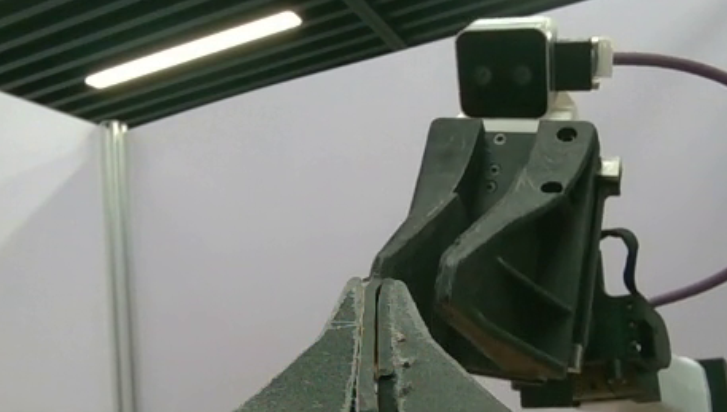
(1) Which is at less depth: point (x=50, y=177) or point (x=635, y=88)?
Solution: It looks like point (x=635, y=88) is nearer.
(2) Of point (x=264, y=328) and point (x=492, y=355), is the latter farther from the camera? Answer yes or no.
Solution: no
(3) How far off is point (x=350, y=5) from whoever took this picture, in cm? Round it.
Solution: The camera is 328 centimeters from point (x=350, y=5).
(4) Can you tell how far point (x=29, y=361) is from the camera, in cm? Round it.
Solution: It's about 95 centimeters away.
(5) Please report the distance between the lens and point (x=474, y=304). I need it in cm. Round it.
Solution: 20 centimeters from the camera.
